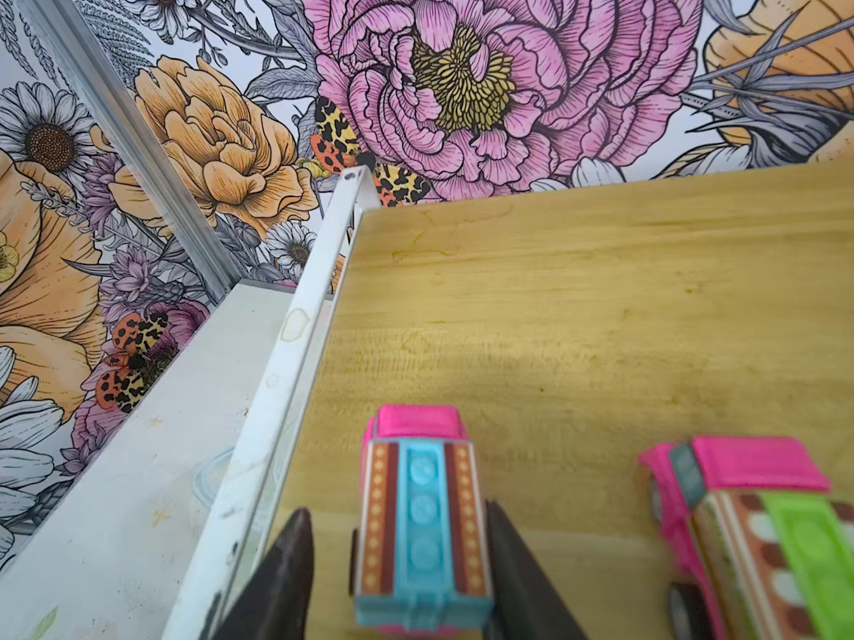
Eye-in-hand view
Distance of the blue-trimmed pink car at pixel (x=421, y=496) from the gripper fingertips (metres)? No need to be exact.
0.01 metres
